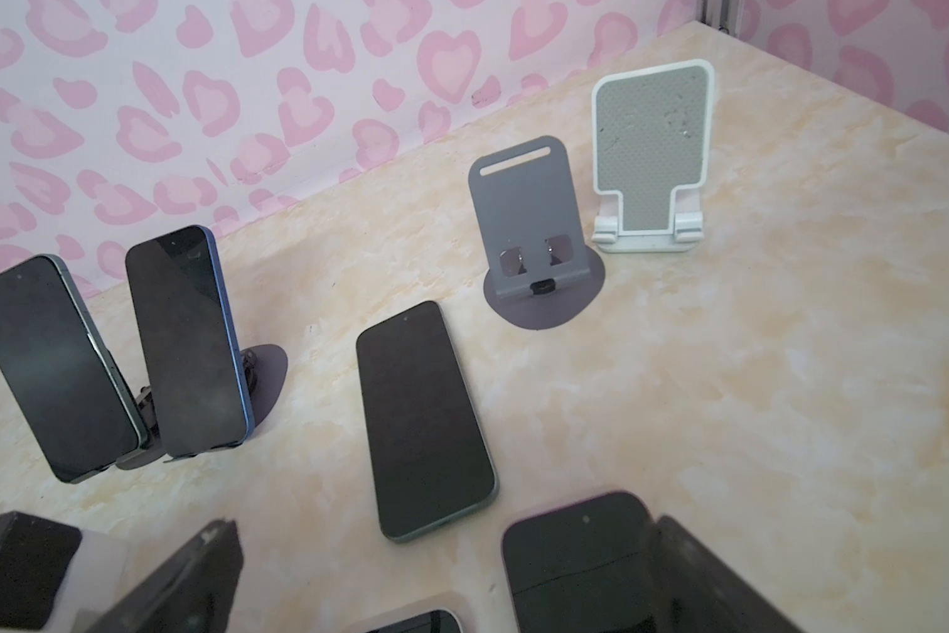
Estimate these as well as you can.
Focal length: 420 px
Seen through the front of a slide of this image, which side holds the round-based phone stand at pixel 265,380, right or left?
left
In standard image pixel coordinates, would the check x(the purple-edged phone at pixel 582,582) < x(the teal-edged phone at pixel 425,419) pass?
no
To set a cup at the far right of the pair in the image, next to which object should it go, the black phone at pixel 53,368 or the purple-edged phone at pixel 582,582?
the purple-edged phone
Cropping away the upper part of the picture bit by bit, which of the purple-edged phone at pixel 582,582 or the teal-edged phone at pixel 425,419 is the last to remain?
the purple-edged phone
Sweeping the black phone at pixel 53,368 closer to the teal-edged phone at pixel 425,419: fingers go on which side of the black phone at pixel 53,368, left or right, in the camera view?
left
